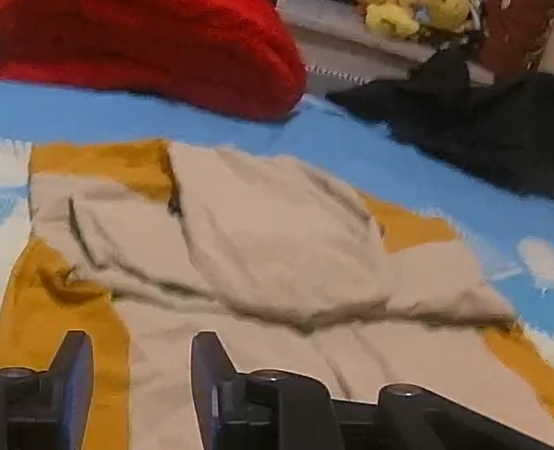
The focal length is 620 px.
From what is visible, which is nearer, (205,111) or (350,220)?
(350,220)

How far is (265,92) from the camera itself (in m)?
1.15

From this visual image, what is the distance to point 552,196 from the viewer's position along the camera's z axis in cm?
135.6

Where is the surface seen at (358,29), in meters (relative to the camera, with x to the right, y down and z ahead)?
(0.249, -0.558, 1.747)

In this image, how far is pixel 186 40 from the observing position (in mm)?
1047

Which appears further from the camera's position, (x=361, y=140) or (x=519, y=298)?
(x=361, y=140)

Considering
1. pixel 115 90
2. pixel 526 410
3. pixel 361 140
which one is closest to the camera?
pixel 526 410

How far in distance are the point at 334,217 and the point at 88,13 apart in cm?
55.7

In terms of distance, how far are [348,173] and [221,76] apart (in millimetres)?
288

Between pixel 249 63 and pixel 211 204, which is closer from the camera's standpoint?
pixel 211 204

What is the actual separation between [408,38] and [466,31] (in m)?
0.24

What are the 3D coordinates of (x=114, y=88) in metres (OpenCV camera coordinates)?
(-0.288, -0.246, 1.079)

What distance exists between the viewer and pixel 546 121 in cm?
135.7

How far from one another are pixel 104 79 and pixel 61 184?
44.2 centimetres

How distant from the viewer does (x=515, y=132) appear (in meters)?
1.35

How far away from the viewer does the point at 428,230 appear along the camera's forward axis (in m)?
0.91

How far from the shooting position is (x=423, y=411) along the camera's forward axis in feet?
0.31

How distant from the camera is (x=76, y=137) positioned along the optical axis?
879 mm

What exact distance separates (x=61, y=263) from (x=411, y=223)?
548mm

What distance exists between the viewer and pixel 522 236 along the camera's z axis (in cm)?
109.8

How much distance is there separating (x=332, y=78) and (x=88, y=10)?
85.0 cm

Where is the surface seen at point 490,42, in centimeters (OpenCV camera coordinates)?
(71.2, -57.0, 188.9)

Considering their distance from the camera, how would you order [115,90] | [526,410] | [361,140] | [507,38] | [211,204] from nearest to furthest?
[526,410] → [211,204] → [115,90] → [361,140] → [507,38]
